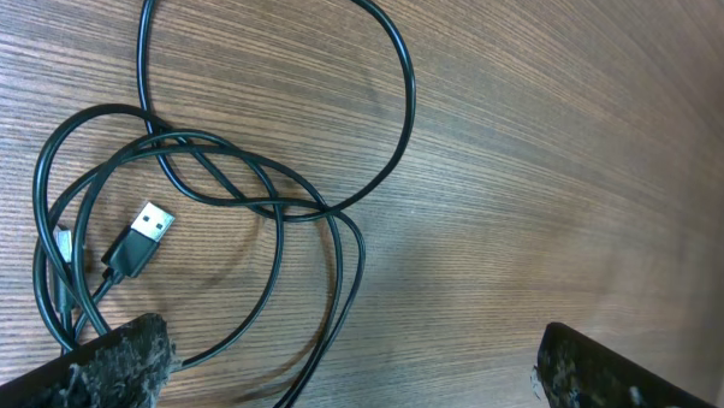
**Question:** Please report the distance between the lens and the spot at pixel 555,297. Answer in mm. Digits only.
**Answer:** 352

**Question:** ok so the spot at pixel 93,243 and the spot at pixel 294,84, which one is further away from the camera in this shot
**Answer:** spot at pixel 294,84

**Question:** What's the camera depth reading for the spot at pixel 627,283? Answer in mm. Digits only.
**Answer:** 429

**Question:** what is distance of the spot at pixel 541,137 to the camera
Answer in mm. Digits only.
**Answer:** 298

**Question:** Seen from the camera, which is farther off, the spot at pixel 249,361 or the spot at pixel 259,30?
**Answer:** spot at pixel 249,361

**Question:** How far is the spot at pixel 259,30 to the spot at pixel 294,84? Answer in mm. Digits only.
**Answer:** 28

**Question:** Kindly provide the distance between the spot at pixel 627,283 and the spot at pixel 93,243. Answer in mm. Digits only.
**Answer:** 491

